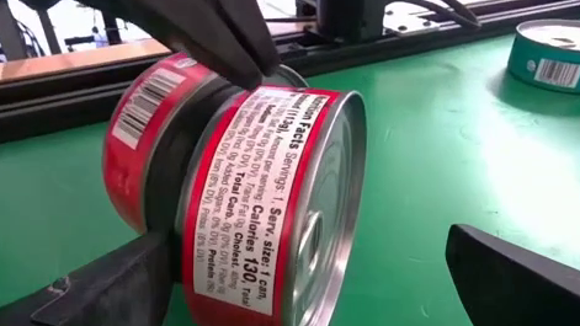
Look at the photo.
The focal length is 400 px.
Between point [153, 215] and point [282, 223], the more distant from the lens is point [153, 215].
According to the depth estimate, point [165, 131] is 12 centimetres from the camera.
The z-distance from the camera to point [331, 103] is 11 centimetres.
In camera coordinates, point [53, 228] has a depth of 19 centimetres.
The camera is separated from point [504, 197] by 21 centimetres.
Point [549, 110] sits 29 centimetres from the camera.
